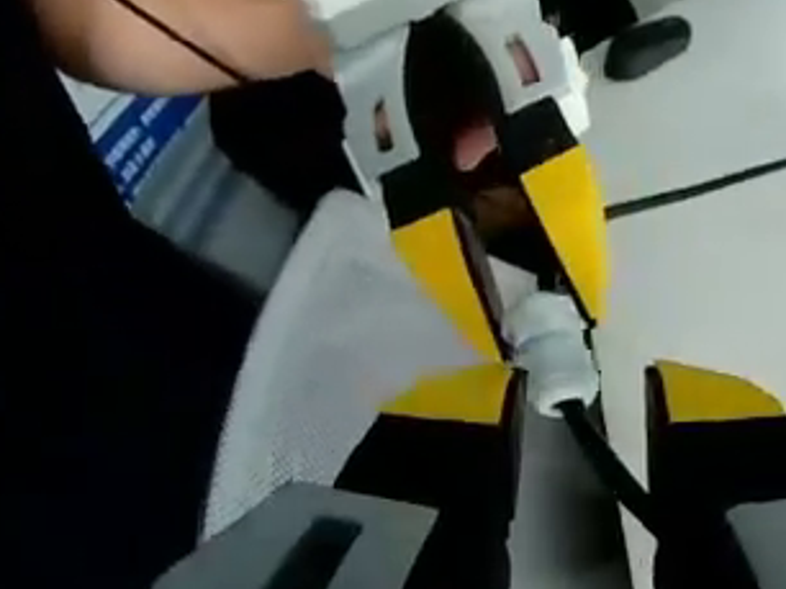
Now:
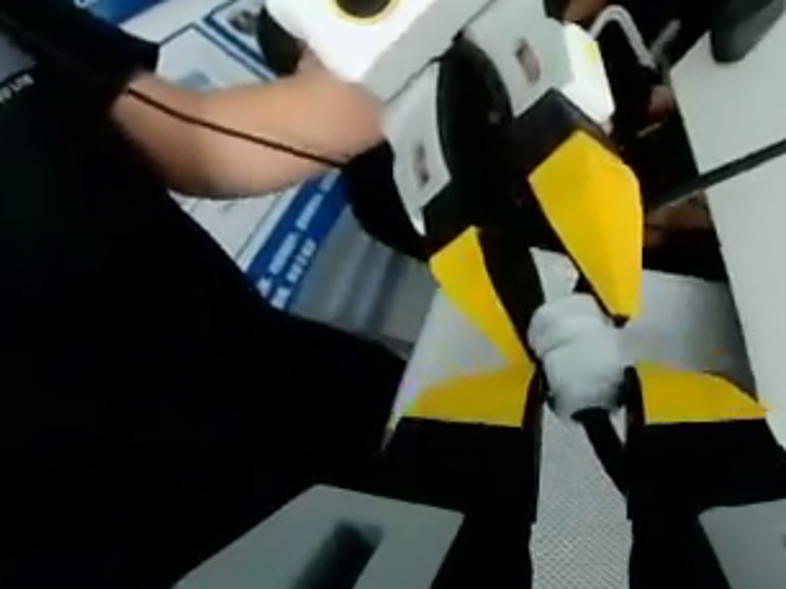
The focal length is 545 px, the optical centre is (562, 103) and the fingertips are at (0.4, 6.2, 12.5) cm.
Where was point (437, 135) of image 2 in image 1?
[404, 102]
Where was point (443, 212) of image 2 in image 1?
[406, 184]
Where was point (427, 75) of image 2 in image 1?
[397, 36]
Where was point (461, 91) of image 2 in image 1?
[432, 63]
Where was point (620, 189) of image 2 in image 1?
[598, 207]
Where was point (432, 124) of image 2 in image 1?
[398, 89]
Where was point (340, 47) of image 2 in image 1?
out of view
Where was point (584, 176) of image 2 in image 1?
[580, 192]
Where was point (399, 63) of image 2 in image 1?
[377, 15]
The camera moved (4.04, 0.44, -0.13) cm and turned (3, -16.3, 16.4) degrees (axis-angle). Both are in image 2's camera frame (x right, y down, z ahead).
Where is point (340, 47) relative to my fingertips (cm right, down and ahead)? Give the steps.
Match in image 1: out of view, so can't triangulate
Estimated depth ≈ 17.8 cm
Right of the camera ≈ -7.7 cm
Down from the camera ≈ -1.9 cm
From the fingertips = (right, down, depth) − fingertips = (-7.7, -1.9, 17.8) − (0.4, 6.2, 12.5) = (-8.1, -8.1, 5.3) cm
Would closing now pinch that exact spot? no
